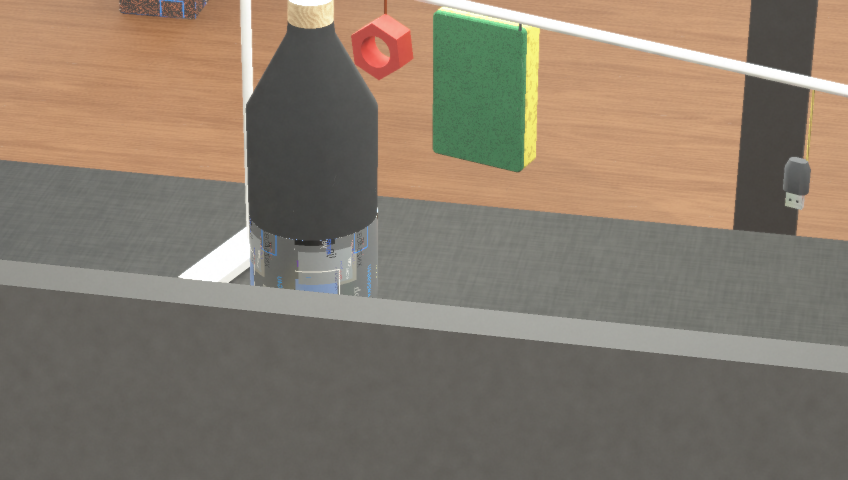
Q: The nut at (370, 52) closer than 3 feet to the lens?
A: no
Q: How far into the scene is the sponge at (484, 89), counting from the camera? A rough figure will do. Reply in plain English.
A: Seen from the camera, the sponge at (484, 89) lies at a depth of 6 feet.
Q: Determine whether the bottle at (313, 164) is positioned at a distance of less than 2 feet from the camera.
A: no
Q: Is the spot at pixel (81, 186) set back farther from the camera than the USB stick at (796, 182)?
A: yes
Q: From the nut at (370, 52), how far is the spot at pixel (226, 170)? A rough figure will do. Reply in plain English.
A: The Euclidean distance from the nut at (370, 52) to the spot at pixel (226, 170) measures 6 feet.
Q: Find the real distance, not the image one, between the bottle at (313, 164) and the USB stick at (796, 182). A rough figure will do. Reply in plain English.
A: Between the bottle at (313, 164) and the USB stick at (796, 182), the distance is 1 foot.
